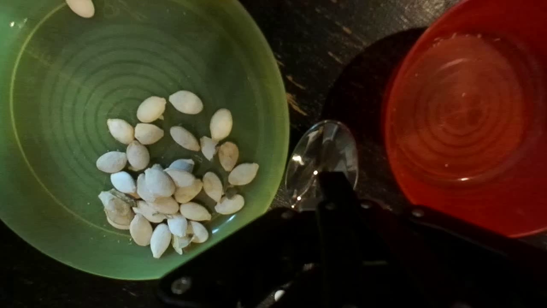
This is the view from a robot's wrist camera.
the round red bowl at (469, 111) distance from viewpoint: 184mm.
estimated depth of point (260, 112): 186mm.
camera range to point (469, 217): 166mm.
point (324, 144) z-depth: 172mm.
